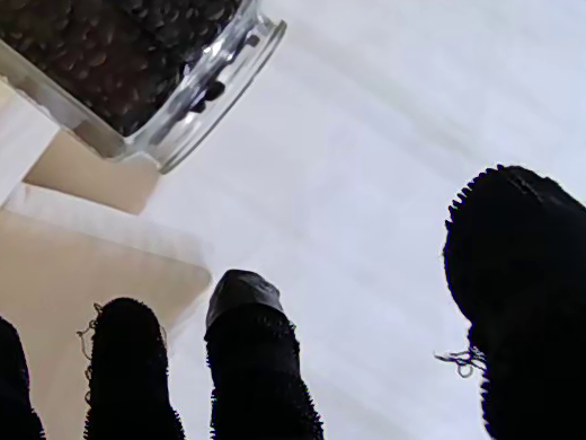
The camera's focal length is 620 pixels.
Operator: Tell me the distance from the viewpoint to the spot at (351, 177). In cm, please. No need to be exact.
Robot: approximately 75 centimetres
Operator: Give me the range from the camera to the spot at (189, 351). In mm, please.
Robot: approximately 593 millimetres
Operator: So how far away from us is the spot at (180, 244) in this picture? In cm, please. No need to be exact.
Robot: approximately 62 centimetres
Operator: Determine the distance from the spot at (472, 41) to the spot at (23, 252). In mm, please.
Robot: approximately 684 millimetres
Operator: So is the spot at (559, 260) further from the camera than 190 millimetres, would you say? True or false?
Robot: false
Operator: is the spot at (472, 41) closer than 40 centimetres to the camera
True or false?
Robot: false
